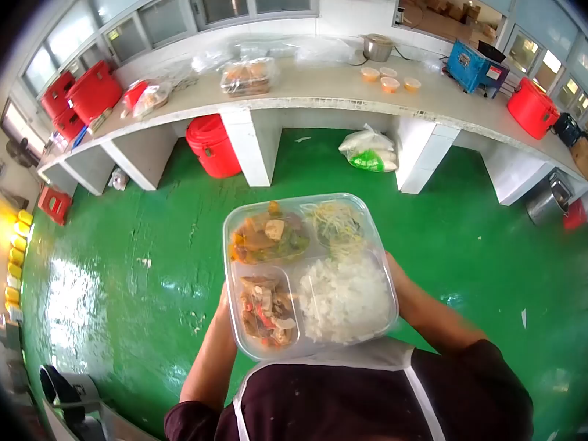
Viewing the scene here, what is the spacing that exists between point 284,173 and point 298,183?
0.556ft

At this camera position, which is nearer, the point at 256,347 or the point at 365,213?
the point at 256,347

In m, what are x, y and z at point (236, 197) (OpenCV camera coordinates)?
(-0.440, -0.173, 1.673)

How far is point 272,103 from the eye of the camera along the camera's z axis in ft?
3.207

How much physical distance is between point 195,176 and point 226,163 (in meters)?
0.500

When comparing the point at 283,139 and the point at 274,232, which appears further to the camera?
the point at 283,139

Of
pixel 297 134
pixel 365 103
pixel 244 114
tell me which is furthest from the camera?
pixel 297 134

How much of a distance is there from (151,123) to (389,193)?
5.623ft

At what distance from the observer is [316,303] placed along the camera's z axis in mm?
281

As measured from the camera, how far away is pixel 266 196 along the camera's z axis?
1.598 metres

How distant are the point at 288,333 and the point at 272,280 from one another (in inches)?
3.10

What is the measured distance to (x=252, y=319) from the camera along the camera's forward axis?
28.4 centimetres

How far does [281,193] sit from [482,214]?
1.860 meters

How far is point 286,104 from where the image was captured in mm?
983

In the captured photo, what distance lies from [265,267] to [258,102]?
36.63 inches

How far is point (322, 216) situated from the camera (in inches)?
13.87

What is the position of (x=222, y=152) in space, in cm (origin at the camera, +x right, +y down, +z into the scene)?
(-48.5, -45.6, 141.3)

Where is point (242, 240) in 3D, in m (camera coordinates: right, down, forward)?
(-0.076, 0.029, 0.327)

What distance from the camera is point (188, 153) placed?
1.980 metres

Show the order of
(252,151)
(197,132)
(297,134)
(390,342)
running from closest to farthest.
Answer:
(390,342) < (252,151) < (197,132) < (297,134)

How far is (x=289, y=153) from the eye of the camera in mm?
1816

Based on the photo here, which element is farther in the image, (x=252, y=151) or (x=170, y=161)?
(x=170, y=161)

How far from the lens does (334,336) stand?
0.267 metres
